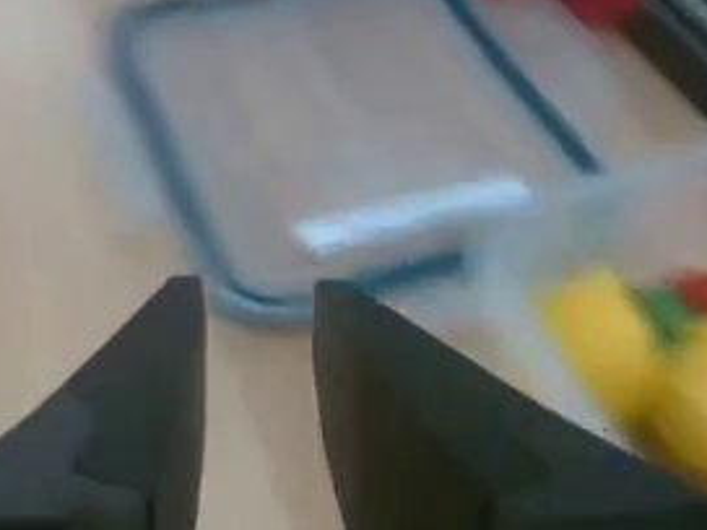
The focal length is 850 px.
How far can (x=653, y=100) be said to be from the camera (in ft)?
1.31

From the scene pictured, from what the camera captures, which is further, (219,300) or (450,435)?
(219,300)

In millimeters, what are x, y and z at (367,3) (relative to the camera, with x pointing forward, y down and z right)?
(395, -122, 6)

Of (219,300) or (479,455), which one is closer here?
(479,455)

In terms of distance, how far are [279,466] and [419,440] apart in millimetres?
201

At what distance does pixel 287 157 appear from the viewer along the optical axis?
0.34 m

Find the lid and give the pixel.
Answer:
(357, 138)

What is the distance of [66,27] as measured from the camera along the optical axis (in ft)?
1.17

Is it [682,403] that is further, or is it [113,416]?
[682,403]

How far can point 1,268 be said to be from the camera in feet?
0.94

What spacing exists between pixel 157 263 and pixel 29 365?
0.06m

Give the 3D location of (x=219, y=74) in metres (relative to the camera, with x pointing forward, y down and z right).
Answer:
(0.354, -0.082, -0.057)

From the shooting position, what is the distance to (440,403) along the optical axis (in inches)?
2.96

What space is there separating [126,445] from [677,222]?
1.075 ft

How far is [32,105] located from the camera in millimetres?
329

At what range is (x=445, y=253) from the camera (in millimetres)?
325

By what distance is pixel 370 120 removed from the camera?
35.6cm

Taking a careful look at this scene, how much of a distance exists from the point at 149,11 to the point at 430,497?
33.0 centimetres
